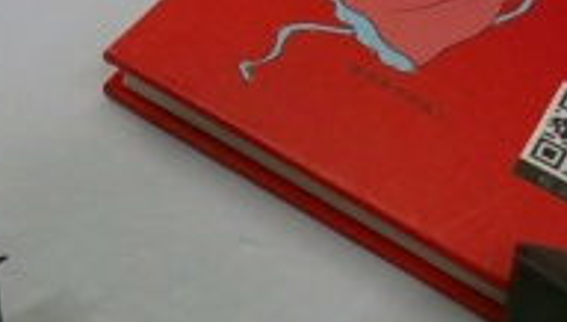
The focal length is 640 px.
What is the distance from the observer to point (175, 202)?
0.112 meters

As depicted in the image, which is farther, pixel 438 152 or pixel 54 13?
pixel 54 13

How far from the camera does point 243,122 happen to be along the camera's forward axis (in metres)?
0.108

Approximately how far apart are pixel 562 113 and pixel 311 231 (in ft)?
0.153

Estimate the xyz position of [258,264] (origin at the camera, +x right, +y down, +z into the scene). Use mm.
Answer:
(-4, 17, 107)

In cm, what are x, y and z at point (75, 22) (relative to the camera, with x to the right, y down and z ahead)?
(-4.3, -2.9, 13.3)

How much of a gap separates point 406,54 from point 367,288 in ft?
0.140

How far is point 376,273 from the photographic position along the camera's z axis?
10.8 cm

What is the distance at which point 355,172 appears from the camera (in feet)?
0.345

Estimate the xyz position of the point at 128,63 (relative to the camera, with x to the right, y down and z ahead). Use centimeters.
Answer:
(-2.7, -1.7, 11.3)

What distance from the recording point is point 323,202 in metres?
0.112

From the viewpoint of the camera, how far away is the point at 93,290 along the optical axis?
0.100 metres

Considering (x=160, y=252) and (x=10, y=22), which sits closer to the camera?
(x=160, y=252)

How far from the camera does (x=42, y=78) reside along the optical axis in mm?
124

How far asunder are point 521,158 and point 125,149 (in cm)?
6.8

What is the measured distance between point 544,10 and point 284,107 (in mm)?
55

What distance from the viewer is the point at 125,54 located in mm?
114

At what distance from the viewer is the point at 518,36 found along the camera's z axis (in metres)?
0.125

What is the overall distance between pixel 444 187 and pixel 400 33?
1.29 inches

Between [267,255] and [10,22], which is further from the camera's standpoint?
[10,22]

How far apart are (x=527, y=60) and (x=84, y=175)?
8.1 cm
